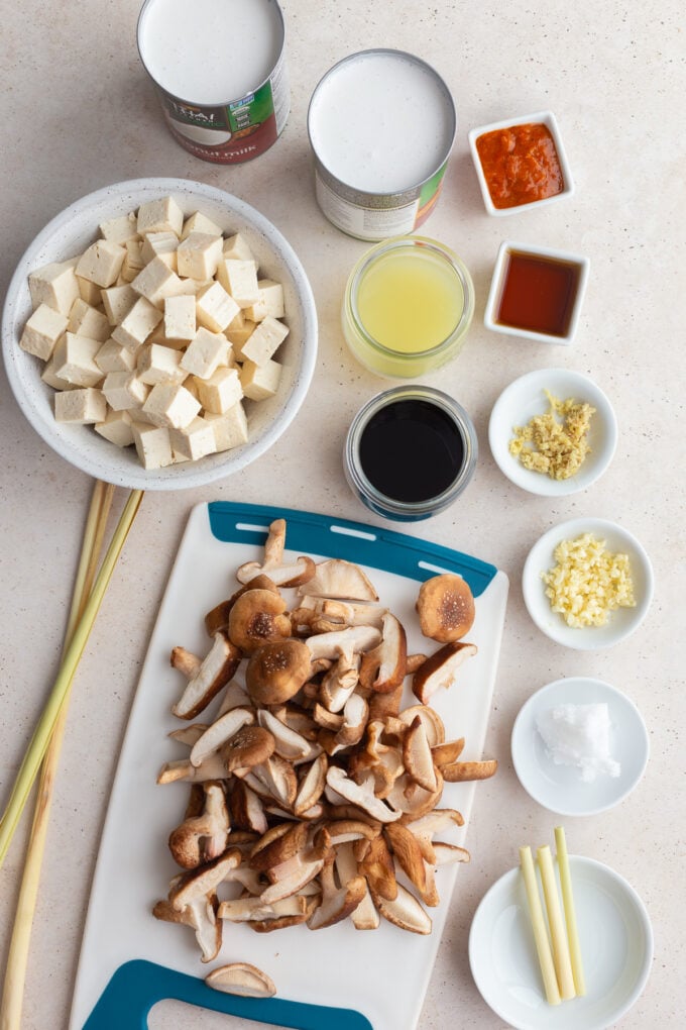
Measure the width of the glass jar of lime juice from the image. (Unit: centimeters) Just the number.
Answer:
7.4
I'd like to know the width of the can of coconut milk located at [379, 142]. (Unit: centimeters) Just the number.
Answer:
7.7
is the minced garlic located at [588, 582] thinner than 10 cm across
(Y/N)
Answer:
Y
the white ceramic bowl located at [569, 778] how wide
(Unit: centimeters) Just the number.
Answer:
8.0
